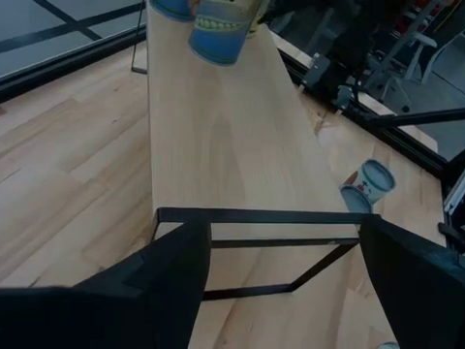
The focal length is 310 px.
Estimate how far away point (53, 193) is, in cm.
35.6
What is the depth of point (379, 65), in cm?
293.9
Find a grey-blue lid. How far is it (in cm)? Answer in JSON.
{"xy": [358, 204], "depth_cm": 49.8}
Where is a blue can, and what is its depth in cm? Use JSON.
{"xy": [225, 15], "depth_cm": 35.2}
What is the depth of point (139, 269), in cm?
6.5
